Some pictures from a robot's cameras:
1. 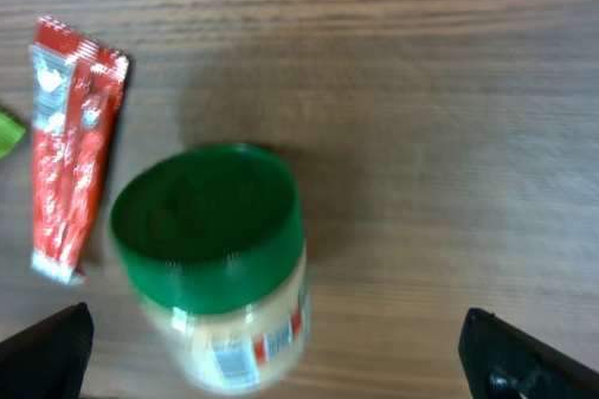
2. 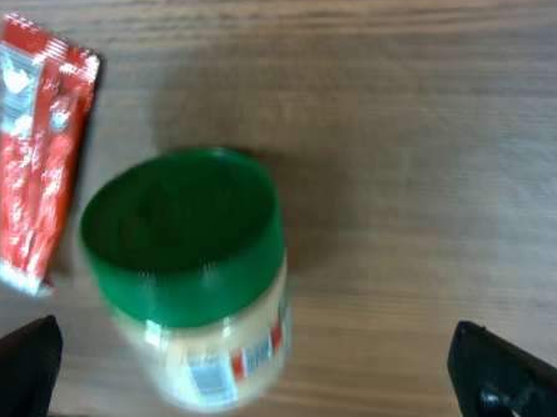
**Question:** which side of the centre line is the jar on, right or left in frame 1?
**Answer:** left

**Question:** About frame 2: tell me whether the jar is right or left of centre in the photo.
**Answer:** left

